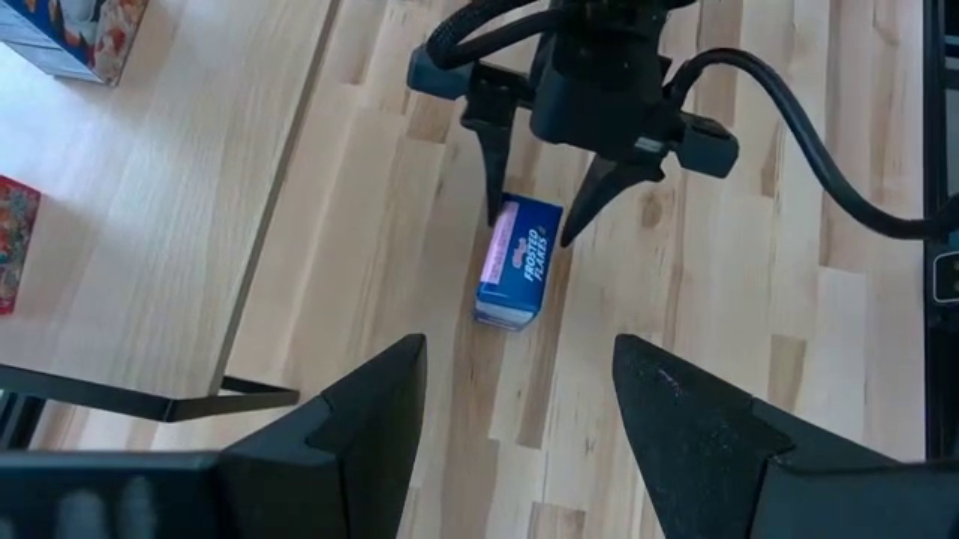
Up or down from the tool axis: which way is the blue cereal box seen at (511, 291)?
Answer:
Down.
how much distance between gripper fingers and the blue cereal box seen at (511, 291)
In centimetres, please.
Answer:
Approximately 18.9 cm.
